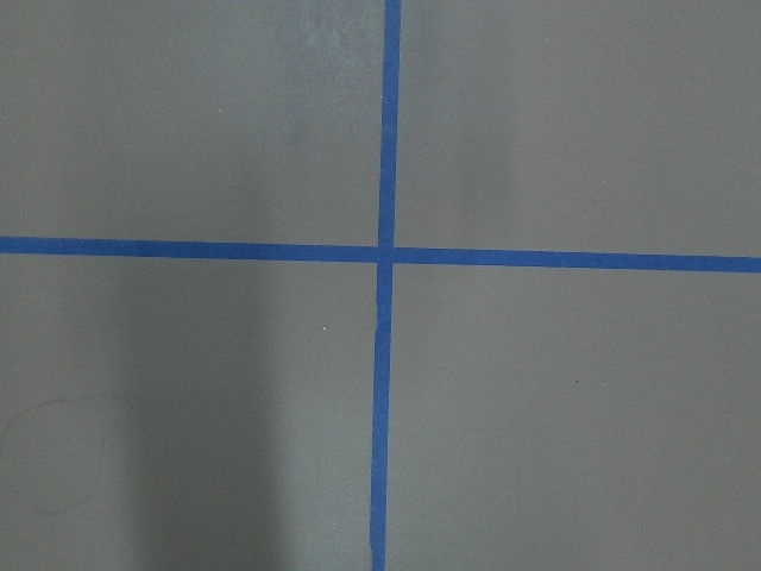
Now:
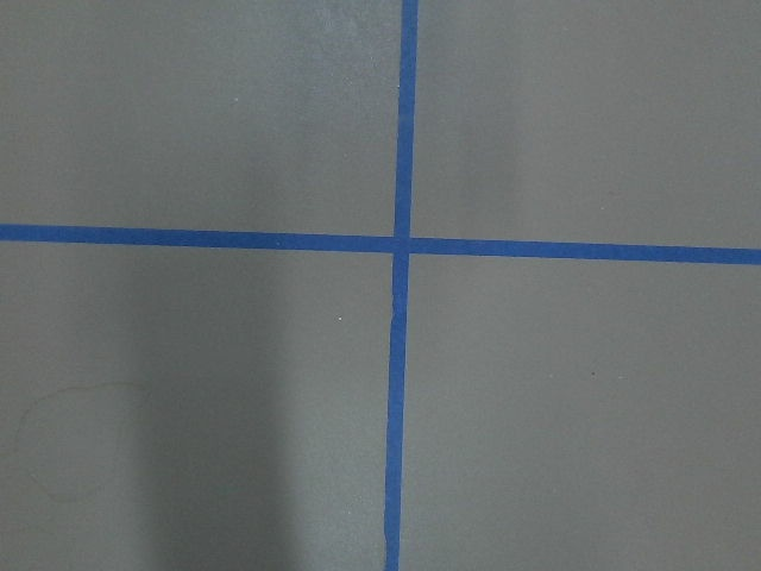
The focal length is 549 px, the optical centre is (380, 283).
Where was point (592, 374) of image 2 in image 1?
[576, 382]
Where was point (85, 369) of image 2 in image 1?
[68, 381]
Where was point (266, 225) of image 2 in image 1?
[250, 235]
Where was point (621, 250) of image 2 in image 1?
[603, 258]
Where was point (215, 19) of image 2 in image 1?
[198, 31]
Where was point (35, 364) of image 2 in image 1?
[18, 376]
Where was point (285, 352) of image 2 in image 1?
[270, 363]
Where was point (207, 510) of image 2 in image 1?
[192, 522]
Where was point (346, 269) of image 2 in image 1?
[330, 279]
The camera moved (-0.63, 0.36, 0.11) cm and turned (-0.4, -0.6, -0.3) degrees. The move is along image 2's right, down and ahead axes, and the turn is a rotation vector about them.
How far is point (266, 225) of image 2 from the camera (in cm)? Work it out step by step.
In image 1: (250, 235)
Lens distortion: small
Corrected for the turn = (250, 235) rotated by (0.4, 0.6, 0.3) degrees = (256, 231)
Shift in x = 256 − 266 = -10 px
Pixels from centre = 256 − 380 = -124 px
Depth = (focal length × move right − pixels from centre × move ahead) ÷ shift = (549 × (-0.63) − (-124) × 0.11) ÷ (-10) = (-345.87 − (-13.64)) ÷ (-10) = -332.23 ÷ (-10) = 33.2 cm
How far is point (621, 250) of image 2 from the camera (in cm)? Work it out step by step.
In image 1: (603, 258)
Lens distortion: small
Corrected for the turn = (603, 258) rotated by (0.4, 0.6, 0.3) degrees = (610, 255)
Shift in x = 610 − 621 = -11 px
Pixels from centre = 610 − 380 = 230 px
Depth = (focal length × move right − pixels from centre × move ahead) ÷ shift = (549 × (-0.63) − 230 × 0.11) ÷ (-11) = (-345.87 − 25.3) ÷ (-11) = -371.17 ÷ (-11) = 33.7 cm
